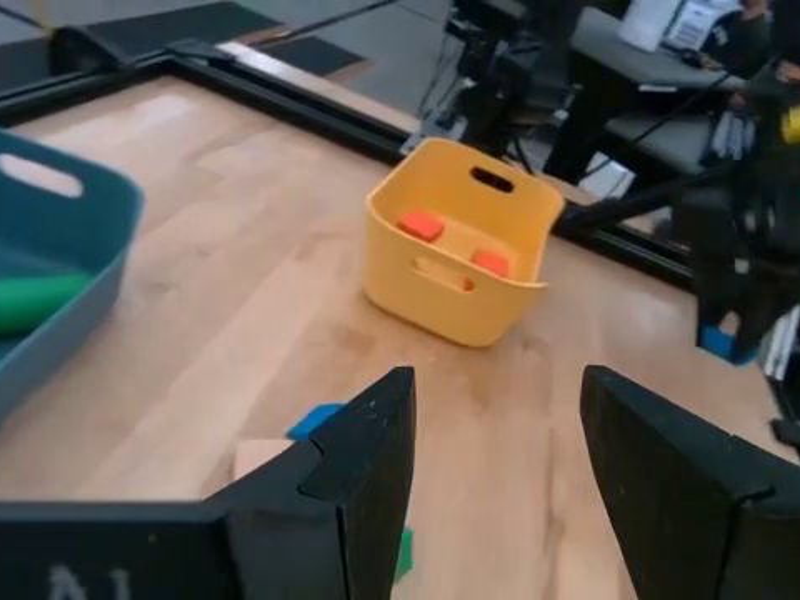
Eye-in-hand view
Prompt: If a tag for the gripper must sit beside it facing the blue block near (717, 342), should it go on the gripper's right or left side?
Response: right

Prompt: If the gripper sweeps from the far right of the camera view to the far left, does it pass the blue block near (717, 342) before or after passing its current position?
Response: before

